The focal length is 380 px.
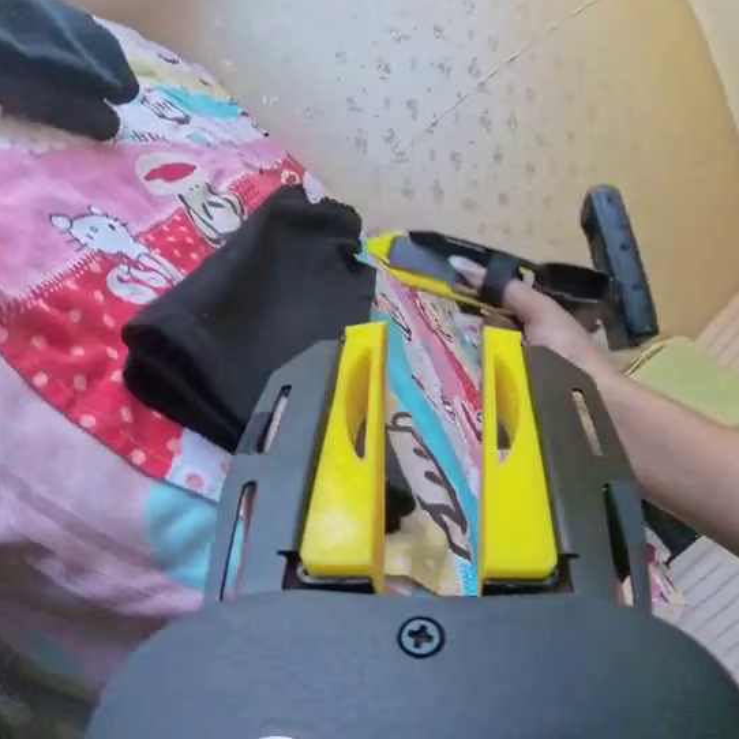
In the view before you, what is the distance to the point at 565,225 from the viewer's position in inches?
64.40

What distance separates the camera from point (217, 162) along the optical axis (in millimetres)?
653

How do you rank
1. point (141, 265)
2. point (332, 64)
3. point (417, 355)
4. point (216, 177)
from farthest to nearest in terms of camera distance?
point (332, 64) > point (417, 355) > point (216, 177) > point (141, 265)

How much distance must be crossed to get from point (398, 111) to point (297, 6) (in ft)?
2.012

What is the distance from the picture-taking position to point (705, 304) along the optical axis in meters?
1.935

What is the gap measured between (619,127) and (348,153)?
132.3 cm

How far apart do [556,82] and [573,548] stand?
6.368ft

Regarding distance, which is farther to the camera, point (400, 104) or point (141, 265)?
point (400, 104)

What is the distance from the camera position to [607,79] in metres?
1.242

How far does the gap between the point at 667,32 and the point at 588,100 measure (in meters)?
0.705

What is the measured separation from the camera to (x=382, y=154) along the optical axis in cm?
144.8

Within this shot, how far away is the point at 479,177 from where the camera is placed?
4.967ft

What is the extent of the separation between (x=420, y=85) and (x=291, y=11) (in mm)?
616

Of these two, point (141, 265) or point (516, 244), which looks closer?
point (141, 265)

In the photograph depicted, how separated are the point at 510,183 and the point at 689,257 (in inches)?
52.38

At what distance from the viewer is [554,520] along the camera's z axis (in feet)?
0.216

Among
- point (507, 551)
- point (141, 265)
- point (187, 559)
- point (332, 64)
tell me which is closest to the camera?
point (507, 551)

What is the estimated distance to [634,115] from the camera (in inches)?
52.07

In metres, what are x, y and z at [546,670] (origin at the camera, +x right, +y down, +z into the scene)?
(0.022, 0.043, 0.041)

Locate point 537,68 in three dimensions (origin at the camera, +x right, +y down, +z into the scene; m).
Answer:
(0.684, -1.315, 1.247)

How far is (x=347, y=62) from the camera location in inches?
48.51

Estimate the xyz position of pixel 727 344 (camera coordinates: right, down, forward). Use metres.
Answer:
(2.425, -0.128, 1.885)

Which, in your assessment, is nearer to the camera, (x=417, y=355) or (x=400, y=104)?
(x=417, y=355)
